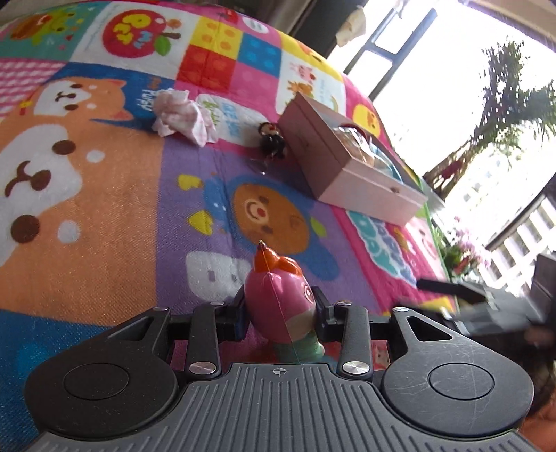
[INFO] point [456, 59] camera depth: 168.8 cm
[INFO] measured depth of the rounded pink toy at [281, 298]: 10.6 cm
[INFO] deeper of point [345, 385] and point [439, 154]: Point [439, 154]
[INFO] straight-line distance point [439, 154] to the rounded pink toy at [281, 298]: 254.1 cm
